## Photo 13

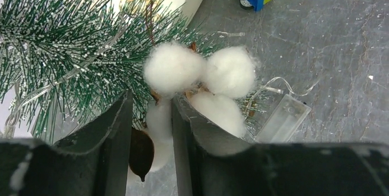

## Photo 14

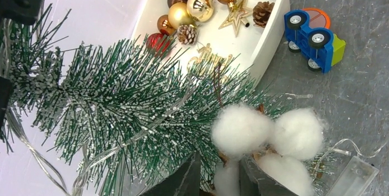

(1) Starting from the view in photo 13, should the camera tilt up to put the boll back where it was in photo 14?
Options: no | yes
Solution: yes
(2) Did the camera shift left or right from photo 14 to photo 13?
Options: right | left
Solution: right
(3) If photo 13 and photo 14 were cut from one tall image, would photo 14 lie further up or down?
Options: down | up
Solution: up
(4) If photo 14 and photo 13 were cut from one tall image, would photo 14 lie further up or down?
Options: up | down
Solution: up
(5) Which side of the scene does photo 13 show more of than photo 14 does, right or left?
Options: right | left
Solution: right
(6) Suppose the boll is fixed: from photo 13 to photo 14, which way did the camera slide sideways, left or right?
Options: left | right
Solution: left
